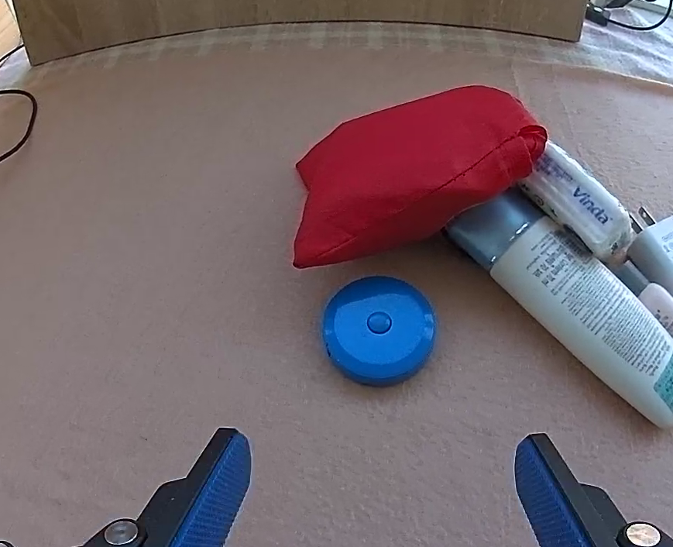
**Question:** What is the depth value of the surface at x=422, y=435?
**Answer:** Somewhere near 19.0 centimetres.

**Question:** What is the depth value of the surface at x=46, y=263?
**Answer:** Somewhere near 25.7 centimetres.

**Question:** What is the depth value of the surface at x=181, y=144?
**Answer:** Somewhere near 29.9 centimetres.

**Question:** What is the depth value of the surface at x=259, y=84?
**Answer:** Somewhere near 32.8 centimetres.

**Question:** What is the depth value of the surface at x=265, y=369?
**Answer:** Somewhere near 21.1 centimetres.

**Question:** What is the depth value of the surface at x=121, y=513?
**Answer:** Somewhere near 17.9 centimetres.

